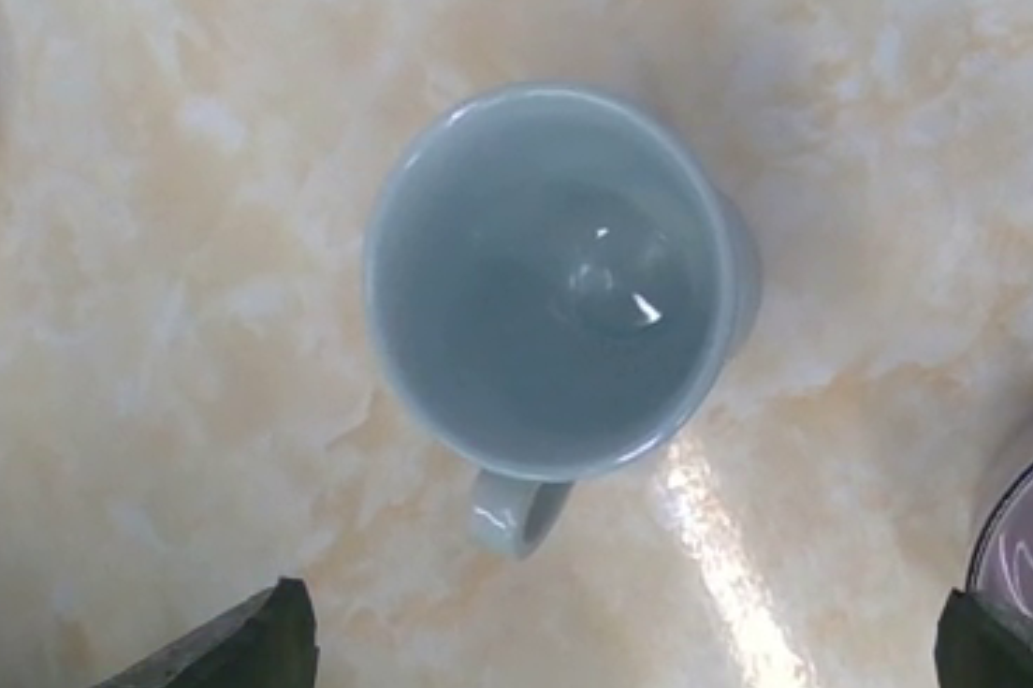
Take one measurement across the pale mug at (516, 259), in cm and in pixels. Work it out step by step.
True size ≈ 8.6 cm
Opposite edges: (419, 139), (664, 443)
Apparent size = √((664 - 419)² + (443 - 139)²) = 390 px
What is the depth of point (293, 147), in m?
0.377
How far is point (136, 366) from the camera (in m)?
0.400
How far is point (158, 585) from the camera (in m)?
0.410
